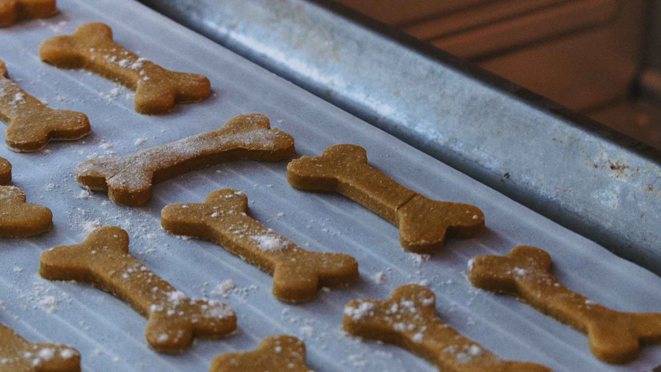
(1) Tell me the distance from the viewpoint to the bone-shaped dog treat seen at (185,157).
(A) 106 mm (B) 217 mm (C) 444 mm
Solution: (C) 444 mm
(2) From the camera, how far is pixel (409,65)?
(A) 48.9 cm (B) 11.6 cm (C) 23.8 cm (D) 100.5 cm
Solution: (A) 48.9 cm
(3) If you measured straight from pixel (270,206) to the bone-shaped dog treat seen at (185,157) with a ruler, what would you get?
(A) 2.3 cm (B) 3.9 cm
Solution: (B) 3.9 cm
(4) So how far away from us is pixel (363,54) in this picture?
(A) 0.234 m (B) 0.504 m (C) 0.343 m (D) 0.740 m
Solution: (B) 0.504 m
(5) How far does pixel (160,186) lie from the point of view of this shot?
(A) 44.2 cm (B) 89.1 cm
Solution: (A) 44.2 cm
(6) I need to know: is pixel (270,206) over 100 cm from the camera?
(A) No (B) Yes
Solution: (A) No
